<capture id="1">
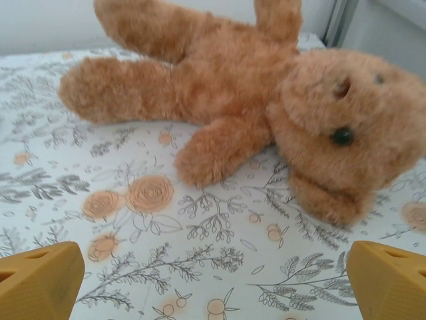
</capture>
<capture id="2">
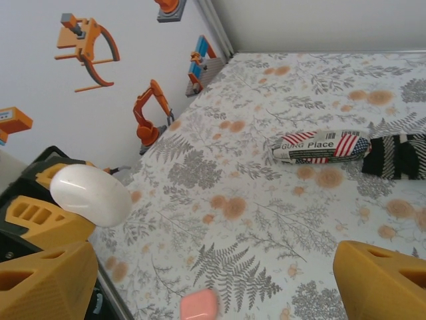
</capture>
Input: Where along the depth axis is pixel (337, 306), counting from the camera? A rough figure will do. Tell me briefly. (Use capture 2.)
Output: Close to 0.32 m.
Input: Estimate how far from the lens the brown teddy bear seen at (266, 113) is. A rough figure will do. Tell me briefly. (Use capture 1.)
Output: Its depth is about 0.22 m.
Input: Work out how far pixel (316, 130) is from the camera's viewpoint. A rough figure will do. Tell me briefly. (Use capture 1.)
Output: I'd say 0.18 m.
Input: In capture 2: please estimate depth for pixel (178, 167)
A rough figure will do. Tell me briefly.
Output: Depth: 0.64 m.
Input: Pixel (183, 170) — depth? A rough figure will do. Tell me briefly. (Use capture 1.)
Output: Maybe 0.22 m.
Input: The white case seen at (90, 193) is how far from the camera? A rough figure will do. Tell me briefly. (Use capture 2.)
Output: I'd estimate 0.15 m.
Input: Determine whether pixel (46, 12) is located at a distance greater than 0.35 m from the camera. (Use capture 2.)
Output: yes
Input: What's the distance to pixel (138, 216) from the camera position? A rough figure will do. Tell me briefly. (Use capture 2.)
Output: The depth is 0.60 m.
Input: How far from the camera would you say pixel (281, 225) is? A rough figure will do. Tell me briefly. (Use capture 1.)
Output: Depth: 0.20 m.
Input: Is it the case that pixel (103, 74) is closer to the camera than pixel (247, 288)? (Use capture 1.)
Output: no
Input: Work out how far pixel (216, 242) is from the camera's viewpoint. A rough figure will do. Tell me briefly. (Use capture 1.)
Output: About 0.20 m.
